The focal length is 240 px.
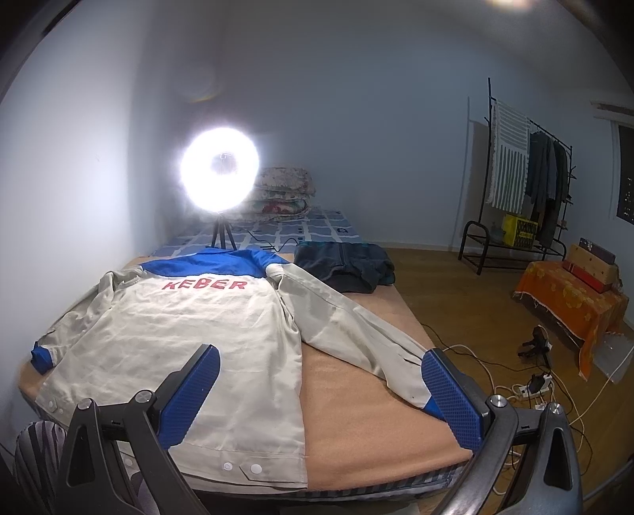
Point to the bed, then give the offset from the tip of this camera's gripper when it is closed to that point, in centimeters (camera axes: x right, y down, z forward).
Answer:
(357,404), offset (6.0, 16.5, 19.7)

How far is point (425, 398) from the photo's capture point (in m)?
0.311

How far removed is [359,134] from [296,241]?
1.058 metres

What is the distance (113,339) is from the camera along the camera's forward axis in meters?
0.380

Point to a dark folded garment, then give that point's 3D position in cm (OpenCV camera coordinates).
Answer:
[345,267], at (7.0, -0.5, 60.1)

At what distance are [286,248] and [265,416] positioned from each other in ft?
2.415

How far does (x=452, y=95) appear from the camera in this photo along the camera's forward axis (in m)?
1.375

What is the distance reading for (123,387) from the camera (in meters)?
0.285

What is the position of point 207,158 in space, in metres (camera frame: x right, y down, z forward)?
(-0.387, -0.397, 0.750)

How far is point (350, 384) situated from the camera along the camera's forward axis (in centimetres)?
36.2

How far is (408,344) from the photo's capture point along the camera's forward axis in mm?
408

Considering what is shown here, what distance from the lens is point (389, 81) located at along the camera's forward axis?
1.366 metres

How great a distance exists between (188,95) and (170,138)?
0.326 m

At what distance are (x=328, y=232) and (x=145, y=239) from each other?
847mm

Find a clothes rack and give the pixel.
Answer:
(523, 182)

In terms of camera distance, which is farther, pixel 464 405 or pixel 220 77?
pixel 220 77

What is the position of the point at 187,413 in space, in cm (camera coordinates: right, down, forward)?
(-4.7, 5.2, 6.9)

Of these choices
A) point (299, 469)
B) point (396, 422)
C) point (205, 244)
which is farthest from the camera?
point (205, 244)

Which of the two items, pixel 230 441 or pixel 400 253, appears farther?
pixel 400 253

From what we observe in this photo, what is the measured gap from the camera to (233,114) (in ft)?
4.702
